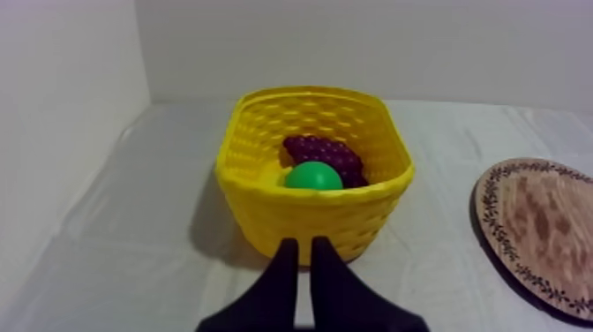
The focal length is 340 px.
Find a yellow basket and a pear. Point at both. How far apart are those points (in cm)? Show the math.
Yellow basket: at (309, 221), depth ≈ 29.1 cm
Pear: at (313, 176), depth ≈ 37.6 cm
Offset in the image plane ≈ 3.8 cm
Depth offset = 37.6 - 29.1 = 8.5 cm
Distance = √(offset in the image plane² + depth offset²) = √(3.8² + 8.5²) = 9.3 cm
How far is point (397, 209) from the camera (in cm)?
40.8
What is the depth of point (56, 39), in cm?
37.2
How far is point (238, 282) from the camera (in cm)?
33.1
